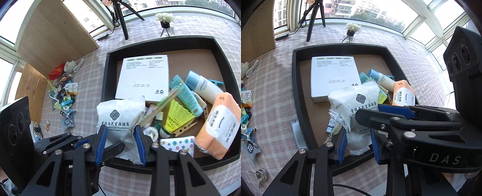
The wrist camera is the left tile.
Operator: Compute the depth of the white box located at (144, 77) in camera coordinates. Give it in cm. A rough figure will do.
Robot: Roughly 21 cm
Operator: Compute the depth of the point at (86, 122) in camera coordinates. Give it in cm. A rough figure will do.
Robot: Roughly 30 cm
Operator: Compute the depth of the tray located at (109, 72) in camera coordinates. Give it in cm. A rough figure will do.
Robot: Roughly 26 cm
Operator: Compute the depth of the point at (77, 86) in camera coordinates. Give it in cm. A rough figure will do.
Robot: Roughly 37 cm
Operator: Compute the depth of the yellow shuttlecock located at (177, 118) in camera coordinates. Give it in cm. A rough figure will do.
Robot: Roughly 15 cm
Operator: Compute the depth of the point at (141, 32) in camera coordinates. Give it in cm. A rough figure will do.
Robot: Roughly 31 cm
